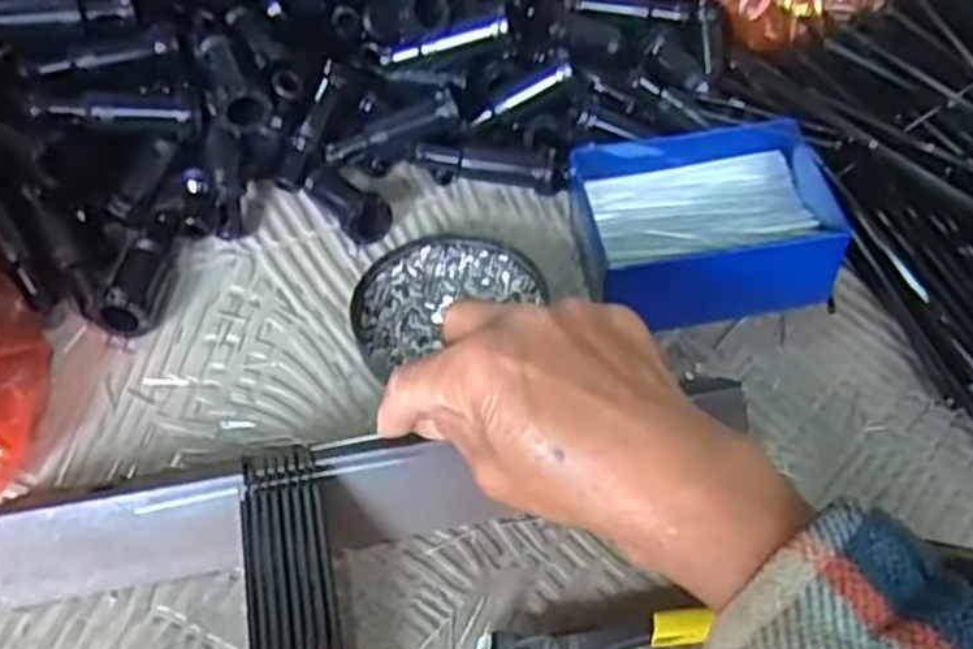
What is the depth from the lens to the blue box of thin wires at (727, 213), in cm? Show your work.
Edge pixels: (575, 245), (842, 209)
Actual span across the view ~ 12.2 cm
Span in pixels = sqrt((842 - 575)**2 + (245 - 209)**2) = 269 px
Focal length ~ 910 px
Distance = focal length * actual span / span in pixels = 910 * 12.2 / 269 = 41.3 cm
